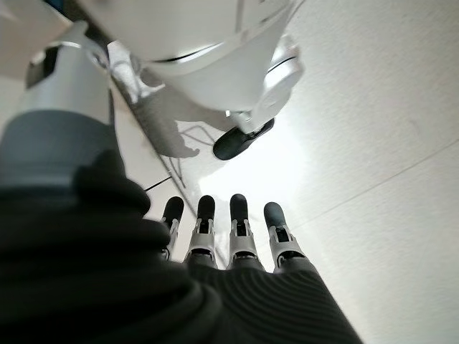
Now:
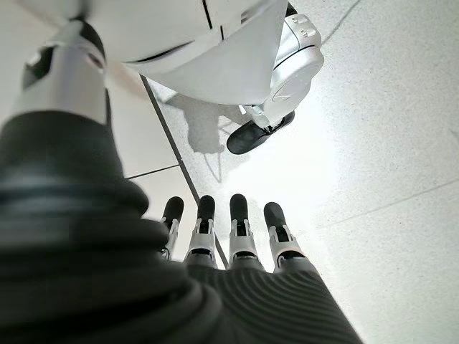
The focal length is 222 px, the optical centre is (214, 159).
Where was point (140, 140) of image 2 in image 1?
[132, 157]
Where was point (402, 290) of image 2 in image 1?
[387, 267]
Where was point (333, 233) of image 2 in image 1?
[321, 223]
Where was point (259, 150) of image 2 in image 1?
[244, 154]
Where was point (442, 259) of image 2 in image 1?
[417, 234]
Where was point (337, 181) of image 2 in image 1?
[319, 175]
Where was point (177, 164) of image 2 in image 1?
[168, 177]
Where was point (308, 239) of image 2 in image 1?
[301, 231]
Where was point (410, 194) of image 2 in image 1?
[382, 179]
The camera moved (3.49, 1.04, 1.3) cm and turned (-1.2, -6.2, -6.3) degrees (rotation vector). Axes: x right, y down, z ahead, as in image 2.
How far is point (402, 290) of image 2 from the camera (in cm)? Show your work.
In image 1: (387, 267)
Lens distortion: too large to triangulate
Depth ≈ 54.5 cm
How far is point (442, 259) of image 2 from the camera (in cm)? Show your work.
In image 1: (417, 234)
Lens distortion: too large to triangulate
Depth ≈ 53.0 cm
